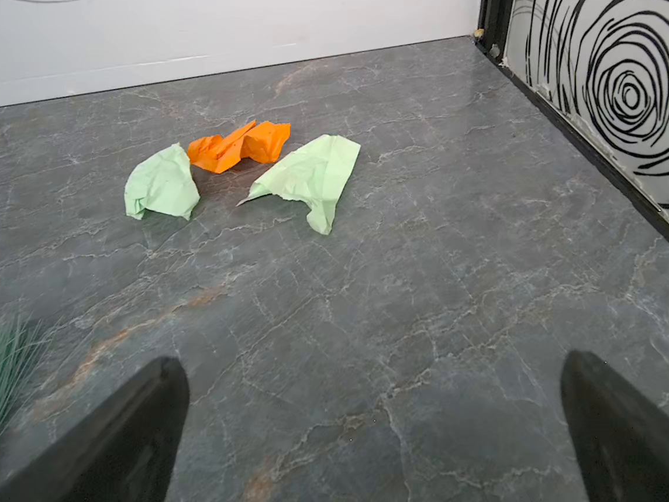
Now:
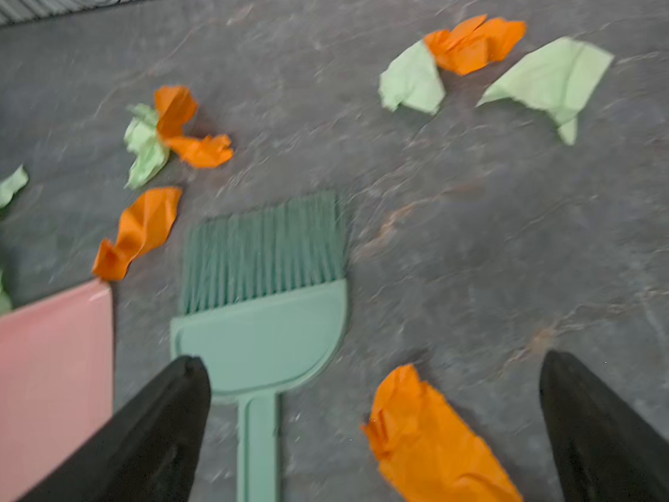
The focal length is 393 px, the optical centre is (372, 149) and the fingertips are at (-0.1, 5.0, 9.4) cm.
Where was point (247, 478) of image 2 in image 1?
out of view
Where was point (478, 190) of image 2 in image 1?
[219, 299]
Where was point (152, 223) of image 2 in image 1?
out of view
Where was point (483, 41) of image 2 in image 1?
[241, 140]
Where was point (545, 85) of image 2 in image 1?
[304, 178]
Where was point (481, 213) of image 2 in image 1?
[216, 327]
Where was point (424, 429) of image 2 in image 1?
out of view
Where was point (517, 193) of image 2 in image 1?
[263, 296]
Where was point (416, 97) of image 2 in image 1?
[162, 200]
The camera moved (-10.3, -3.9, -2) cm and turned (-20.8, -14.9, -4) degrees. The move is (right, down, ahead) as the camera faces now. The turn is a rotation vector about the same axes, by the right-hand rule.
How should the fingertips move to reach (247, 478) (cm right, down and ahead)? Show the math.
Same point in image 1: out of view, so can't triangulate
Depth by eye ~ 21.9 cm
Right of the camera ~ -6.9 cm
Down from the camera ~ 17.2 cm
Offset = (right, down, depth) - fingertips = (-6.9, 17.2, 21.9) - (-0.1, 5.0, 9.4) = (-6.8, 12.2, 12.5) cm
If I closed now, would that point be between the fingertips? no
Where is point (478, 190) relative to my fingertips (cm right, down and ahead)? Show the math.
Same point in image 1: (219, 299)
Lens distortion: small
Without the rotation = (219, 299) rotated by (20.8, 14.9, 4) degrees = (330, 139)
Parallax in x = 330 - 478 = -148 px
Pixels from centre = 330 - 372 = -42 px
Depth = (focal length * move right - pixels from centre * move ahead) / parallax = (393 * (-10.3) - (-42) * (-2)) / (-148) = (-4047.9 - 84) / (-148) = -4131.9 / (-148) = 27.9 cm
Right of the camera ~ 7.6 cm
Down from the camera ~ 2.7 cm
Offset = (right, down, depth) - fingertips = (7.6, 2.7, 27.9) - (-0.1, 5.0, 9.4) = (7.7, -2.3, 18.5) cm
If I closed now, would that point be between the fingertips? no
